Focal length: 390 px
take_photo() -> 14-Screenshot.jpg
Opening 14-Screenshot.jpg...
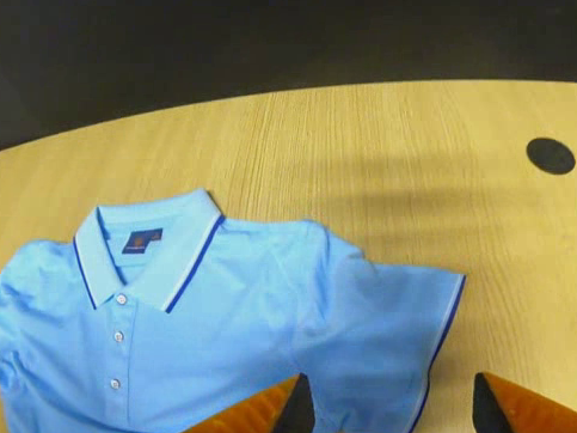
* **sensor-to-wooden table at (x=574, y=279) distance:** 21.9 cm
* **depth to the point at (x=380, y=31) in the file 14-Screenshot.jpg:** 32.2 cm
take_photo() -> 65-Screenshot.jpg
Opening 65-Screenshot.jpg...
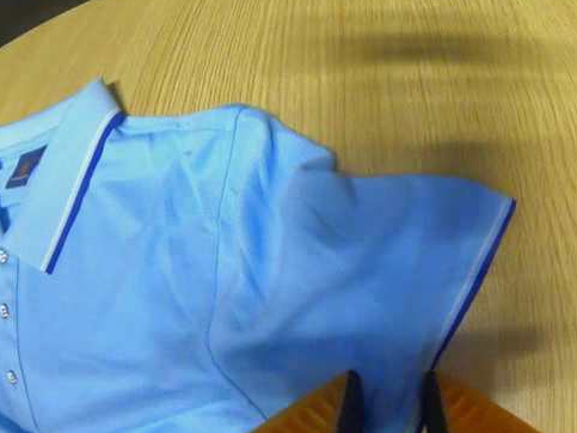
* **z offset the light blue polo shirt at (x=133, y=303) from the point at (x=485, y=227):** 3.1 cm
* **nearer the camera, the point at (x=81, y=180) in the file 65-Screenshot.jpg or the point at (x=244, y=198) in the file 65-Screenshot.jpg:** The point at (x=244, y=198) in the file 65-Screenshot.jpg
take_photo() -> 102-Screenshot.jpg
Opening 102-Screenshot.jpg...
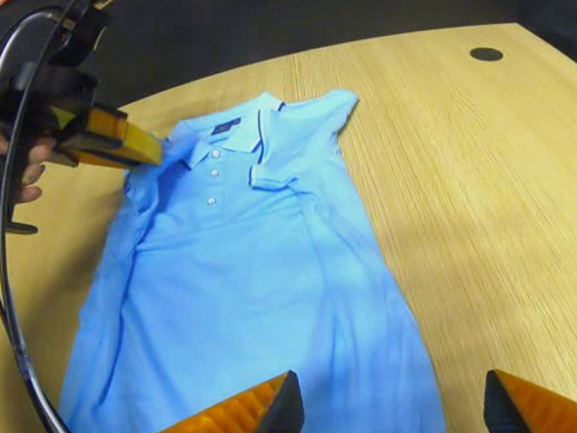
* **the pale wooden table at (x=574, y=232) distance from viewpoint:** 24.4 cm
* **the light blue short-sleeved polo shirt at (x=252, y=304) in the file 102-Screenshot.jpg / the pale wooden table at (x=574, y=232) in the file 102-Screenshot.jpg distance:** 26.9 cm
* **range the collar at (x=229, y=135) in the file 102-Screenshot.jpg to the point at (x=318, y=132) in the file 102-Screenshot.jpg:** 13.1 cm
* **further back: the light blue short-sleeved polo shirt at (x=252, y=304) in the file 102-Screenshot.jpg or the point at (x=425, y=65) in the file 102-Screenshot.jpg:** The point at (x=425, y=65) in the file 102-Screenshot.jpg
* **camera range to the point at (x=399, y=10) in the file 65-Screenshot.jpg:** 17.0 cm
